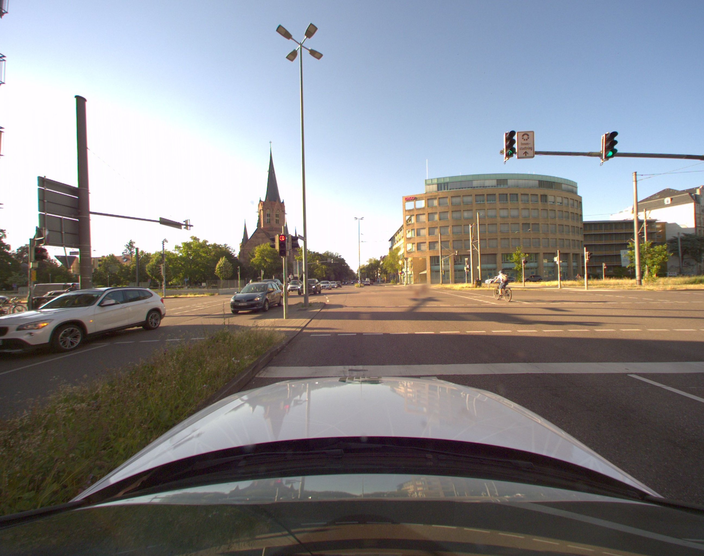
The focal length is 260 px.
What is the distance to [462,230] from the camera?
62.8 meters

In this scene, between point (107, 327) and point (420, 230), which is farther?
point (420, 230)

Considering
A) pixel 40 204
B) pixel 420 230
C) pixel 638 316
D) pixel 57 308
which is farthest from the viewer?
pixel 420 230

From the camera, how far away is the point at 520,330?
707 cm

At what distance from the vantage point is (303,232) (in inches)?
552

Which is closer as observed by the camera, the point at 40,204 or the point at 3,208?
the point at 3,208

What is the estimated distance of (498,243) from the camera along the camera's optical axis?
204 ft

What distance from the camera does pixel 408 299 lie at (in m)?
16.3

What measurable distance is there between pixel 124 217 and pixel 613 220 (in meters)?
106

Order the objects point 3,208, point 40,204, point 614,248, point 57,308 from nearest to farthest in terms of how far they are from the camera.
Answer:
point 57,308 < point 3,208 < point 40,204 < point 614,248

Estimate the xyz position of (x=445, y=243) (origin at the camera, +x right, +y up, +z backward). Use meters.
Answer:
(21.46, 7.93, -63.61)

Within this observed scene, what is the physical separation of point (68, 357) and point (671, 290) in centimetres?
3218

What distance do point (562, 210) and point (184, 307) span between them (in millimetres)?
81311

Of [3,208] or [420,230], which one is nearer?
[3,208]

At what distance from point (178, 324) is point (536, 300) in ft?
58.1

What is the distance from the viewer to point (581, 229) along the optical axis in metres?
69.7

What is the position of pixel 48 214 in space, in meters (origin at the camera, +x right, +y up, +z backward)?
(-15.12, 3.02, -12.90)

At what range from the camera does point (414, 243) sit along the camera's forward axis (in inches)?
2599

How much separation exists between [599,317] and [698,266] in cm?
10667

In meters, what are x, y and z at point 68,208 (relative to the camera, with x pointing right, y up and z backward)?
(-15.13, 3.53, -13.79)

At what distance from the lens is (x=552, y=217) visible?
211 feet

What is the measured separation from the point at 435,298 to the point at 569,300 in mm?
7209

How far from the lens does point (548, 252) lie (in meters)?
63.9
